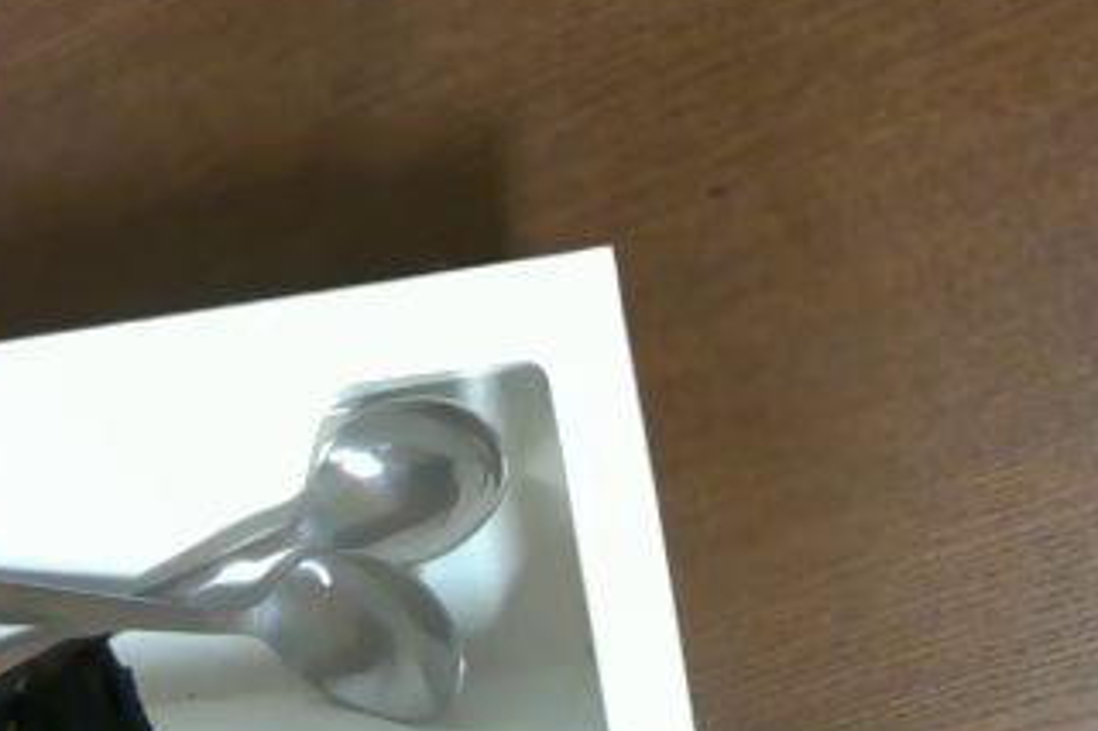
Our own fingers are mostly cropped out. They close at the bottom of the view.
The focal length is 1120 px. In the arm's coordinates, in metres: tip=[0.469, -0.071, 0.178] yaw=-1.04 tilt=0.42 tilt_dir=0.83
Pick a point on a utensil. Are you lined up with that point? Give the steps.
Utensil: pixel (403, 495)
Where the gripper would land: (756, 413)
Error right in the image ≈ -0.085 m
Error up in the image ≈ -0.020 m
Image right, in the arm's axes = (cos(yaw), sin(yaw)) = (cos(-1.04), sin(-1.04)) = (0.506, -0.862)
Image up, in the arm's axes = (-sin(yaw), cos(yaw)) = (0.862, 0.506)
Move = error right * image right + error up * image up = -0.085 * (0.506, -0.862) + (-0.020) * (0.862, 0.506) = (-0.060, 0.063) m
New position = tip + move = (0.469, -0.071) + (-0.060, 0.063) = (0.409, -0.008) m
Length of the move = sqrt((-0.060)^2 + 0.063^2) = 0.087 m
Lined up (within 0.02 m)? 0.087 >= 0.02, so no
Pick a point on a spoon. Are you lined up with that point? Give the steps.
Spoon: pixel (348, 619)
Where the gripper would land: (756, 413)
Error right in the image ≈ -0.100 m
Error up in the image ≈ -0.052 m
Image right, in the arm's axes = (cos(yaw), sin(yaw)) = (cos(-1.04), sin(-1.04)) = (0.506, -0.862)
Image up, in the arm's axes = (-sin(yaw), cos(yaw)) = (0.862, 0.506)
Move = error right * image right + error up * image up = -0.100 * (0.506, -0.862) + (-0.052) * (0.862, 0.506) = (-0.095, 0.060) m
New position = tip + move = (0.469, -0.071) + (-0.095, 0.060) = (0.374, -0.011) m
Length of the move = sqrt((-0.095)^2 + 0.060^2) = 0.112 m
Lined up (within 0.02 m)? 0.112 >= 0.02, so no
